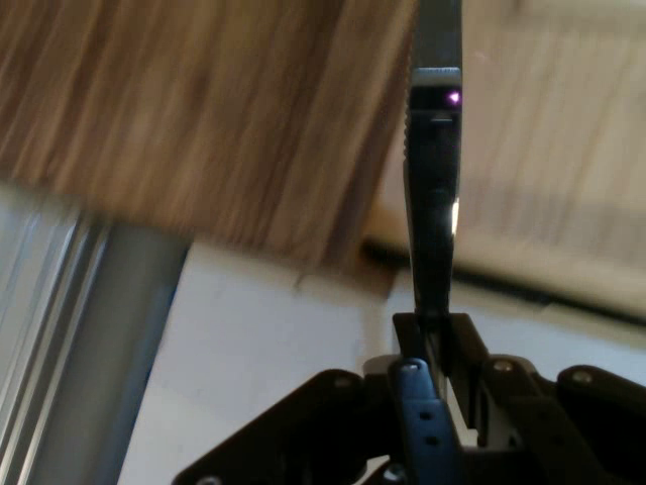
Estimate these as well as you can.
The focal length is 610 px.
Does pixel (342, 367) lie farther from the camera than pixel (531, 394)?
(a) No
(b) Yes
b

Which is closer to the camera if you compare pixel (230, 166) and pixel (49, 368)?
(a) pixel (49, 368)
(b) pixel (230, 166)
b

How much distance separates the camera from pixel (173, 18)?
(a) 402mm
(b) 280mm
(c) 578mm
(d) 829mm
a

